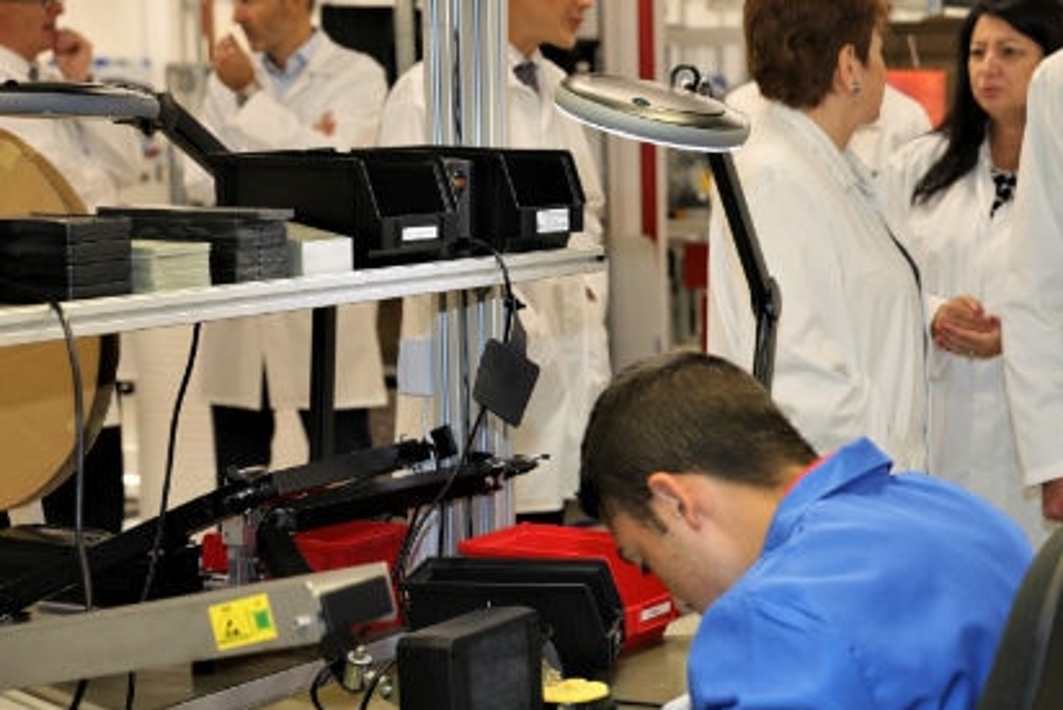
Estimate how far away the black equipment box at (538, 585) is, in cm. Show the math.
Edge pixels: (403, 612), (622, 618)
True size ≈ 28.5 cm
Size in the image = sqrt((622 - 403)^2 + (618 - 612)^2) = 219 px
Focal length ≈ 1960 px
Distance = focal length * true size / size in the image = 1960 * 28.5 / 219 = 255.1 cm
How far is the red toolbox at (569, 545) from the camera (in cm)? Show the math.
Edge pixels: (472, 536), (656, 641)
True size ≈ 29.7 cm
Size in the image = sqrt((656 - 472)^2 + (641 - 536)^2) = 212 px
Distance = focal length * true size / size in the image = 1960 * 29.7 / 212 = 274.6 cm
